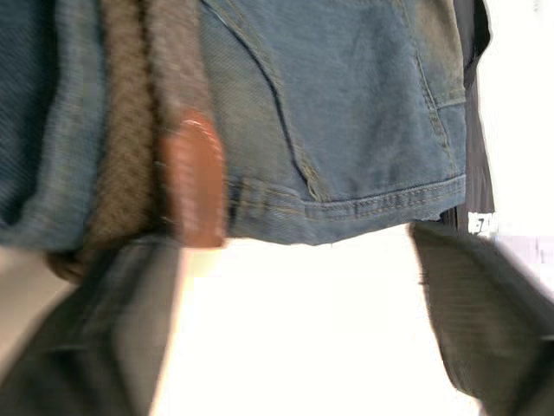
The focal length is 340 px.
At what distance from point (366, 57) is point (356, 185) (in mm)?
89

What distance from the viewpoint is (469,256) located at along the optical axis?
72mm

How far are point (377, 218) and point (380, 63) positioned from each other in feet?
0.35

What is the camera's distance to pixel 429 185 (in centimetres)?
24.1

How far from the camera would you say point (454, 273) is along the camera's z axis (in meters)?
0.08

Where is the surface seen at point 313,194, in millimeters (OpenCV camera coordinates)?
(20, -6, 182)

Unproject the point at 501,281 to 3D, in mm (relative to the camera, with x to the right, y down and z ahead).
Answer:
(43, 14, 64)

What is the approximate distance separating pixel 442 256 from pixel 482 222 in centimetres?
44.5

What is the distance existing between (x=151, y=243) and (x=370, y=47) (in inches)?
8.47

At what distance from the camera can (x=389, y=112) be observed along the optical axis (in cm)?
22.9

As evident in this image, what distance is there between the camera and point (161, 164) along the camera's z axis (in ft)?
0.28

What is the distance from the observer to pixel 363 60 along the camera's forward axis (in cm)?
22.5

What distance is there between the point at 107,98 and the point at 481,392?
0.11 meters

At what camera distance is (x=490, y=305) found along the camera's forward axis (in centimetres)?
6.6

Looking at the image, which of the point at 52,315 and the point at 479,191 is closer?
the point at 52,315

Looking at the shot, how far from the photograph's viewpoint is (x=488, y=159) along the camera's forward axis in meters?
0.56

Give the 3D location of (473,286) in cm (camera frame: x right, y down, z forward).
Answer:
(4.1, 1.7, 7.1)

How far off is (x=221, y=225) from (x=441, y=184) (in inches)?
7.95

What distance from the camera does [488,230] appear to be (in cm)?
45.8
